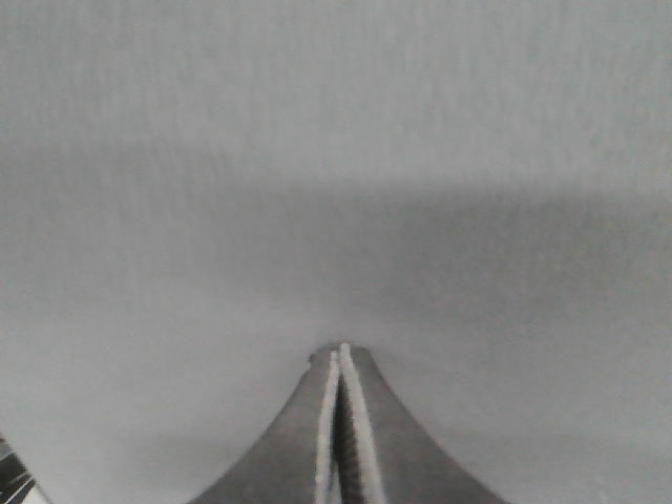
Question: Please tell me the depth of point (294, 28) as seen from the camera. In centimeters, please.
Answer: That's 9.0 centimeters.

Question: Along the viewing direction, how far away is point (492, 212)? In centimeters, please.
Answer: It's 10.3 centimeters away.

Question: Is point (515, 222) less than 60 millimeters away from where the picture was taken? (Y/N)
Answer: N

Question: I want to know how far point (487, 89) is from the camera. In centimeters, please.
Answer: Somewhere near 9.2 centimeters.

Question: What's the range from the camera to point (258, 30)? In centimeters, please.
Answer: Somewhere near 9.0 centimeters.

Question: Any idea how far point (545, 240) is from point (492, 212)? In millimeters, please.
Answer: That's roughly 12 millimeters.

